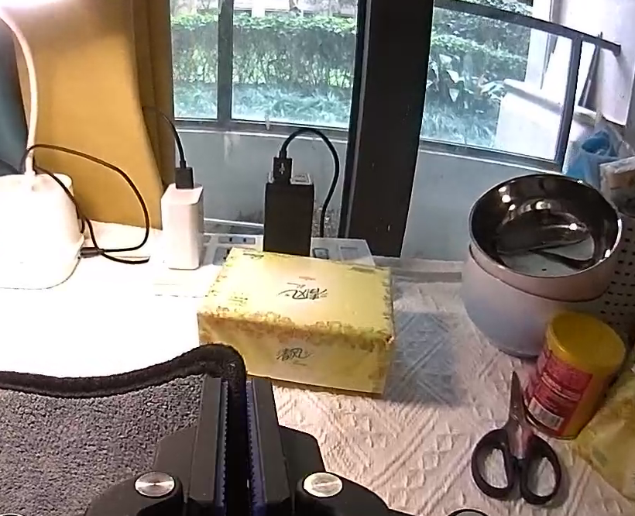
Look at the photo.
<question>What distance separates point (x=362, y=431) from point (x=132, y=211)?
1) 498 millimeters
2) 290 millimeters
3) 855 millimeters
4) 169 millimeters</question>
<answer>2)</answer>
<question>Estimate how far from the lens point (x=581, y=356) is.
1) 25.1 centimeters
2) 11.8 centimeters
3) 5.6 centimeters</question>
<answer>1)</answer>
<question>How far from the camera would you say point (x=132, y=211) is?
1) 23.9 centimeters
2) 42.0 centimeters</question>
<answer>2)</answer>
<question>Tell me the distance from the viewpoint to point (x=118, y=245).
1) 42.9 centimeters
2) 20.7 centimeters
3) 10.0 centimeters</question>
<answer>1)</answer>
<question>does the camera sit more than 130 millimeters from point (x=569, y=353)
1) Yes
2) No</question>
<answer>1)</answer>
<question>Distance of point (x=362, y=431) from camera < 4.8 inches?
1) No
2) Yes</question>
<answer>1)</answer>
